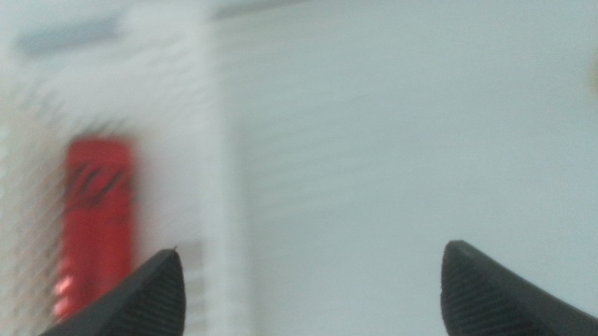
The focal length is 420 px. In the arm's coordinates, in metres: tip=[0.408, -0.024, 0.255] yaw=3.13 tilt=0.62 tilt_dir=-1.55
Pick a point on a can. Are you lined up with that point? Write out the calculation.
Can: at (94, 219)
Where the gripper would land, going straight down: (316, 278)
Offset right in the picture ≈ -0.176 m
Offset up in the picture ≈ 0.052 m
Picture right, in the arm's axes = (cos(yaw), sin(yaw)) = (cos(3.13), sin(3.13)) = (-1.000, 0.012)
Picture up, in the arm's axes = (-sin(yaw), cos(yaw)) = (-0.012, -1.000)
Move = offset right × picture right + offset up × picture up = -0.176 × (-1.000, 0.012) + 0.052 × (-0.012, -1.000) = (0.175, -0.054) m
New position = tip + move = (0.408, -0.024) + (0.175, -0.054) = (0.583, -0.078) m
Distance to move = √(0.175² + (-0.054)²) = 0.183 m
Lined up (within 0.02 m)? 0.183 ≥ 0.02, so no
